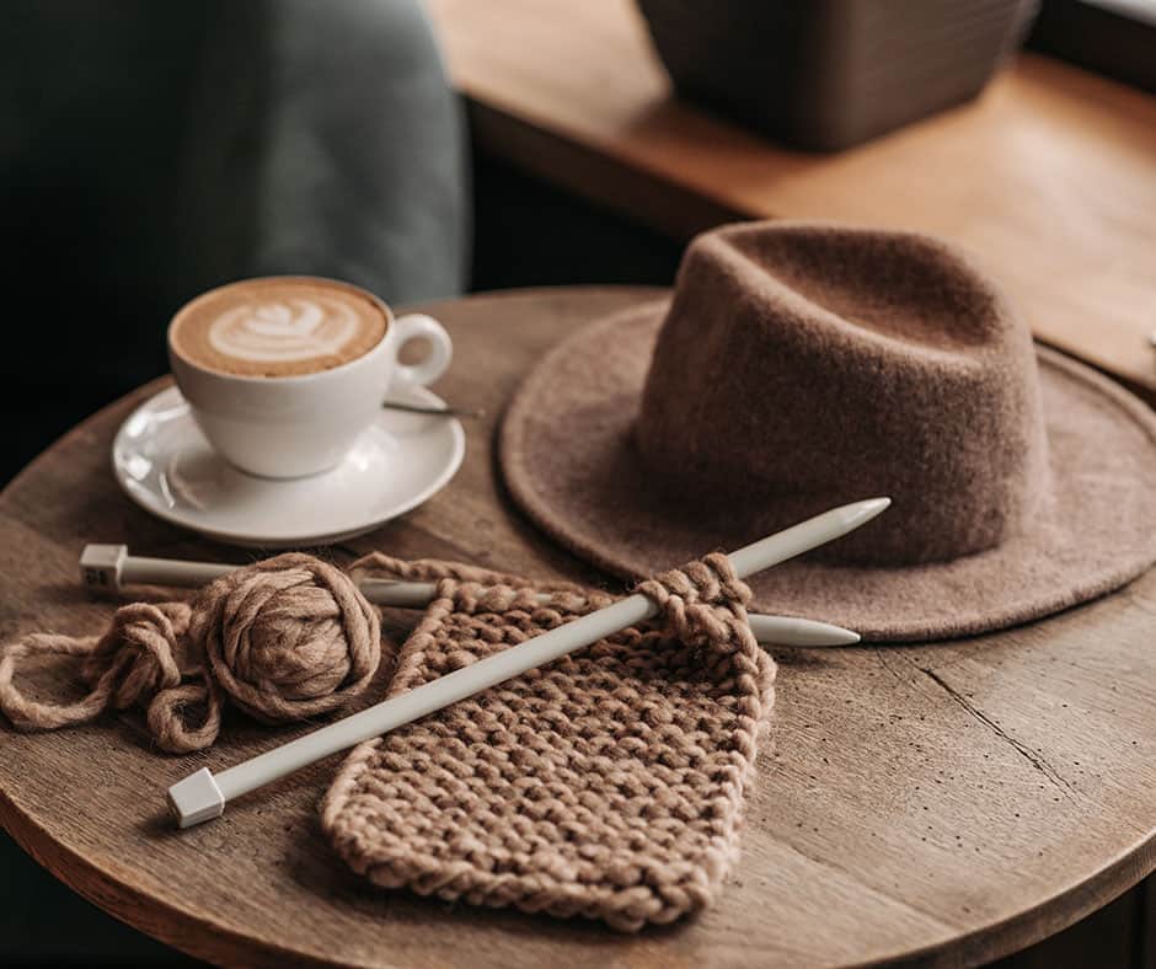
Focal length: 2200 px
| distance the white saucer at (292,503) to the white ceramic cup at (306,400) | 57 mm |
| the white saucer size along longest axis | 153 mm |
| true width of the knitted swatch | 176 mm |
| the white knitting needle at (387,594) size along longest axis | 324 mm |
